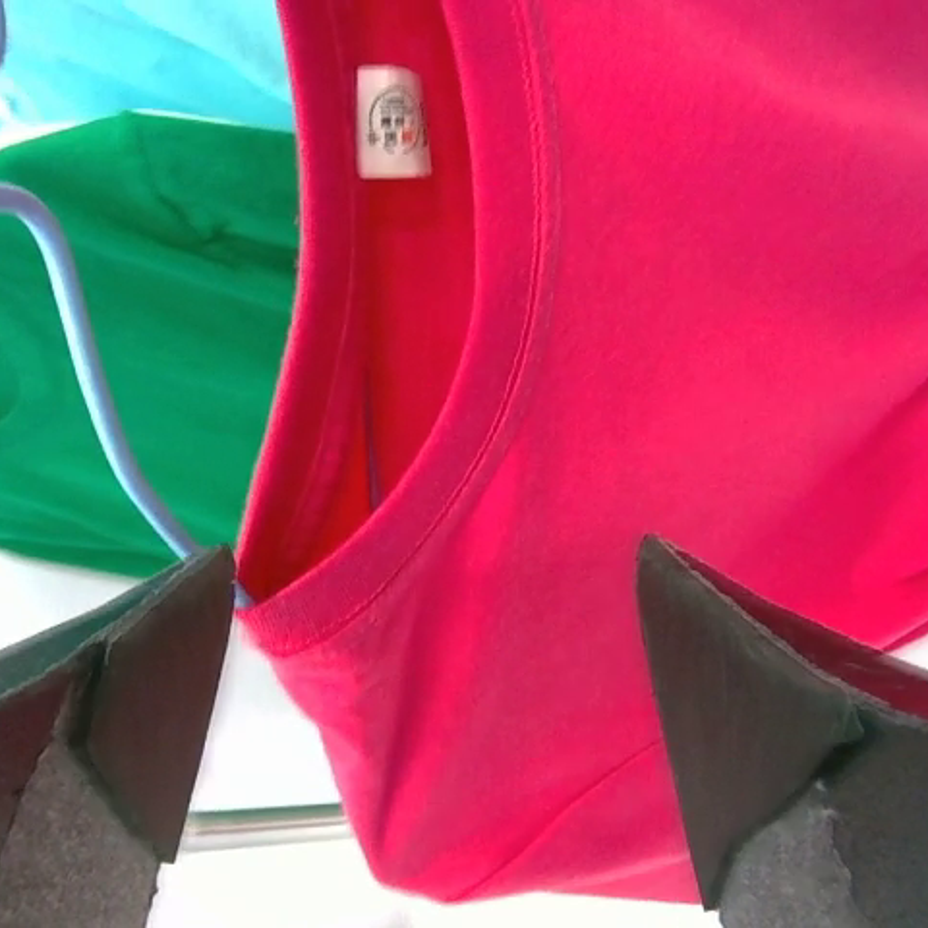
tool tip to the t-shirt @ column 704, row 290, distance please
In cm, please. Answer in JSON.
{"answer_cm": 12.4}
